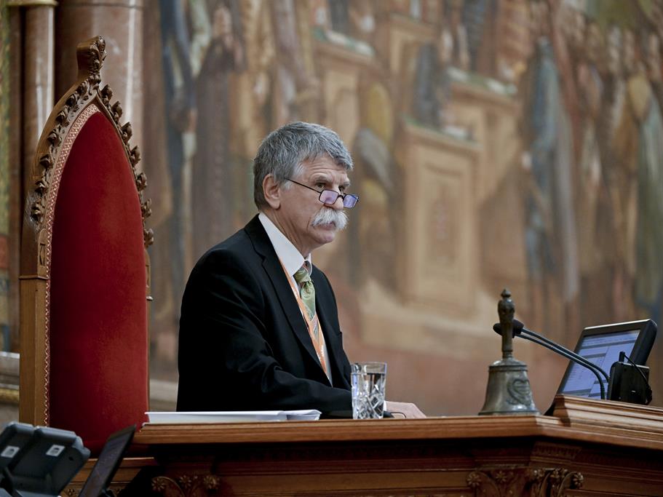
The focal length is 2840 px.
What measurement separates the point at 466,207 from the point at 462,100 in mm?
762

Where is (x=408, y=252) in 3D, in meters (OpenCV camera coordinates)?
(0.52, 0.02, 19.19)

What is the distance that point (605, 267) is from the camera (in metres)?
23.0

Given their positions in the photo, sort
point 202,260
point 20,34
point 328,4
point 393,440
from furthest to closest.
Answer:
1. point 328,4
2. point 20,34
3. point 202,260
4. point 393,440

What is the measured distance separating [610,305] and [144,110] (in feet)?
28.7

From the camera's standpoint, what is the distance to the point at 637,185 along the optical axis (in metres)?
23.7

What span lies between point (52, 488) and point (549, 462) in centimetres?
113

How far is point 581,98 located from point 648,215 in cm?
159

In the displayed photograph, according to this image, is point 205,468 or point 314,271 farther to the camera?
point 314,271

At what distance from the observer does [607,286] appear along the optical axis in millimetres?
22875

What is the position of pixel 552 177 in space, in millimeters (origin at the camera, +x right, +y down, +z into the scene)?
(1706, -550, 21922)

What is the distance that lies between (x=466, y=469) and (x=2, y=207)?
6068 millimetres

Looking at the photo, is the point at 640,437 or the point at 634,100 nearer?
the point at 640,437

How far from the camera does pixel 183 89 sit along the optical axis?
15.6 meters

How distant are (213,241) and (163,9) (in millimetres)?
1384

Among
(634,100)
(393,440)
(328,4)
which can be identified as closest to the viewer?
(393,440)

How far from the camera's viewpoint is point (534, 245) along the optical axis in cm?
2142

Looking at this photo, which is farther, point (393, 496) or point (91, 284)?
point (91, 284)

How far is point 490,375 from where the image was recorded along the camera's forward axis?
6574mm

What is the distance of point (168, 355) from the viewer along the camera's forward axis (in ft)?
48.8

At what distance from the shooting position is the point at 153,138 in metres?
15.1

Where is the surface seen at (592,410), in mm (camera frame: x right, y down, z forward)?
(606, 376, 6613)

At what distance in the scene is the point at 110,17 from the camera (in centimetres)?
1331
